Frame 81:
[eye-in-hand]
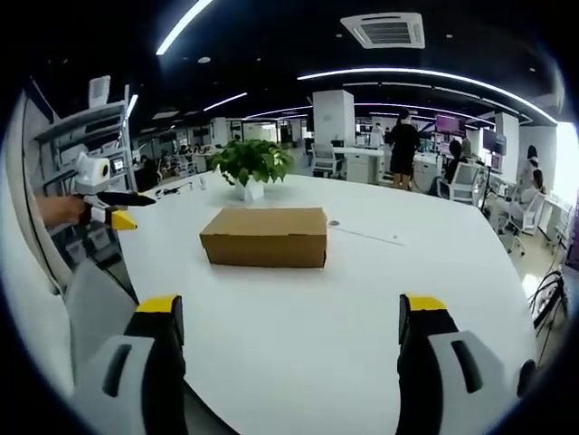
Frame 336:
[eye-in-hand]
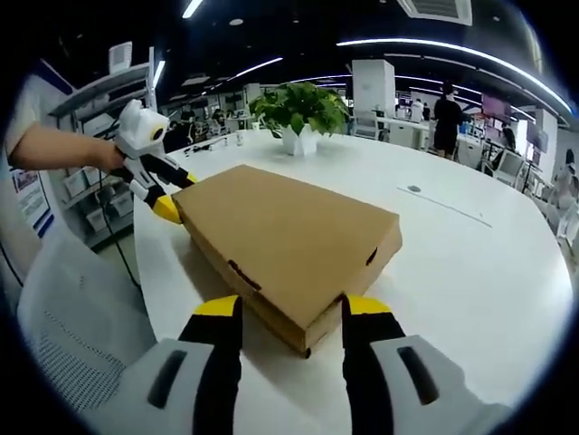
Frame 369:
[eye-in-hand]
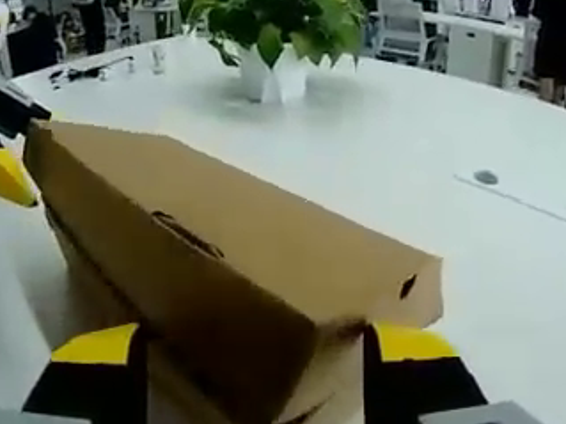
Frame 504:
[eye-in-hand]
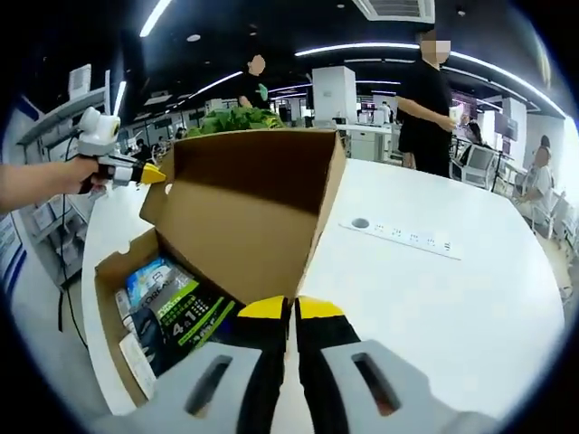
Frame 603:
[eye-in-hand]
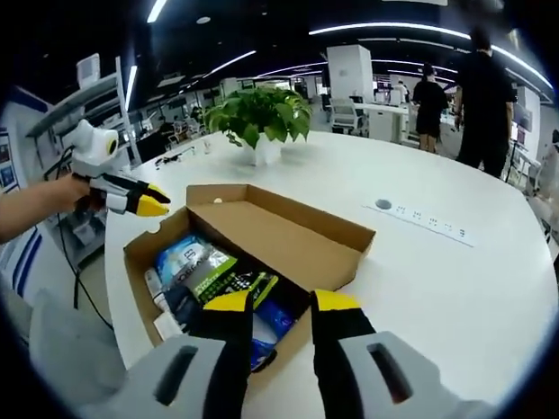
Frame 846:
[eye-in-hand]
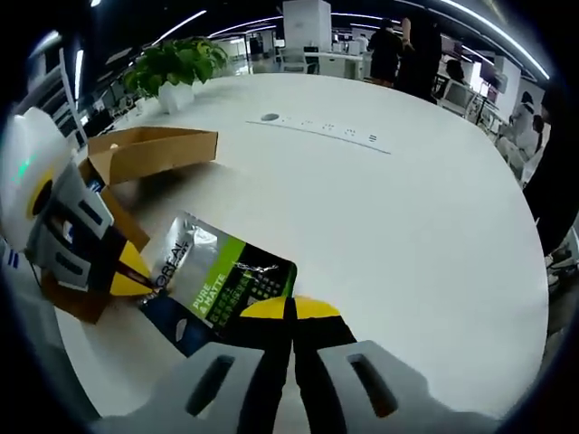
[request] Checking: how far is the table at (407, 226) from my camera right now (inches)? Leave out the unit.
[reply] 7.0
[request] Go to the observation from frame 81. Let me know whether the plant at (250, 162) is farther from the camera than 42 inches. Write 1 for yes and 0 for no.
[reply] 0
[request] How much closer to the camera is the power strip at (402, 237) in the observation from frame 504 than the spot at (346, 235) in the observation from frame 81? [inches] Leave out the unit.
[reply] 8.3
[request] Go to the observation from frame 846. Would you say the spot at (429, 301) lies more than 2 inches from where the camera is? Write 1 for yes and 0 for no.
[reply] 1
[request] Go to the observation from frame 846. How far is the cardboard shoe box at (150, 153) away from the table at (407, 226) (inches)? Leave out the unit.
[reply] 11.0
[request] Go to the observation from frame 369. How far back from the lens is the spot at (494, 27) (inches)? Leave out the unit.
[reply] 101.8
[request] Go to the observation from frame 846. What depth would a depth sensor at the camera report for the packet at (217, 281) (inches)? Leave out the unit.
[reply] 5.8
